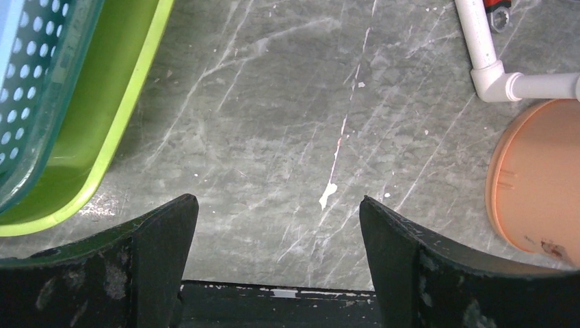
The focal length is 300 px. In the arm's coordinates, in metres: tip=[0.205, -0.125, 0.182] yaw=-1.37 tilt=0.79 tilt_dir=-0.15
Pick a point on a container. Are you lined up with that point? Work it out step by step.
Container: at (532, 184)
Going straight down, the gripper lands at: (230, 157)
Offset right in the image ≈ 0.365 m
Offset up in the image ≈ -0.037 m
Image right, in the arm's axes = (cos(yaw), sin(yaw)) = (cos(-1.37), sin(-1.37)) = (0.199, -0.980)
Image up, in the arm's axes = (-sin(yaw), cos(yaw)) = (0.980, 0.199)
Move = offset right · image right + offset up · image up = 0.365 · (0.199, -0.980) + (-0.037) · (0.980, 0.199) = (0.036, -0.365) m
Target = tip + move = (0.205, -0.125) + (0.036, -0.365) = (0.241, -0.490) m
Distance to move = √(0.036² + (-0.365)²) = 0.367 m
Lined up (within 0.02 m)? 0.367 ≥ 0.02, so no
